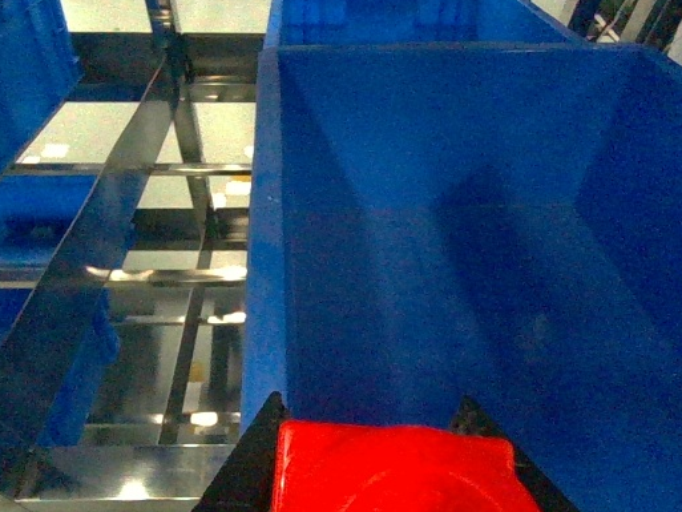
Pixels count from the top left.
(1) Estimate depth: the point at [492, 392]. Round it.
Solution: 41cm, roughly.
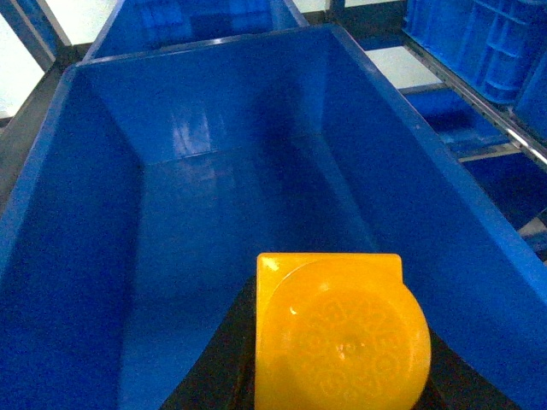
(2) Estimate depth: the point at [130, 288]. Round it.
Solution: 41cm, roughly.
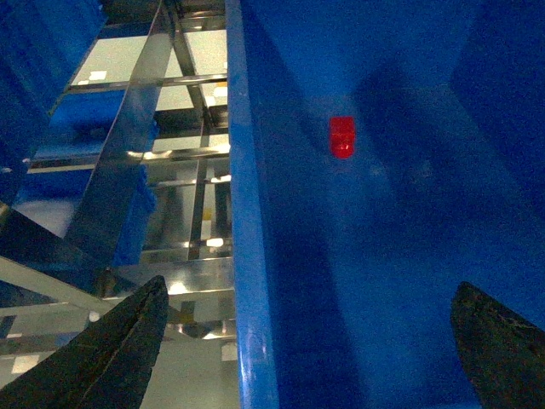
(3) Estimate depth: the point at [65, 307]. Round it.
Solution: 38cm, roughly.
